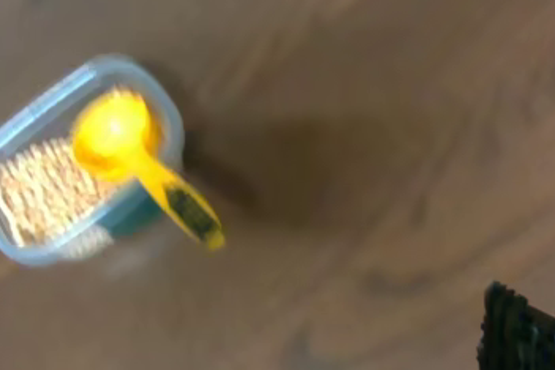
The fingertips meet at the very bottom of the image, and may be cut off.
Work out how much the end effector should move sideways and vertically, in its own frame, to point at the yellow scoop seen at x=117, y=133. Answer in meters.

left 0.071 m, down 0.061 m

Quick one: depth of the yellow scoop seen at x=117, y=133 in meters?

0.382 m

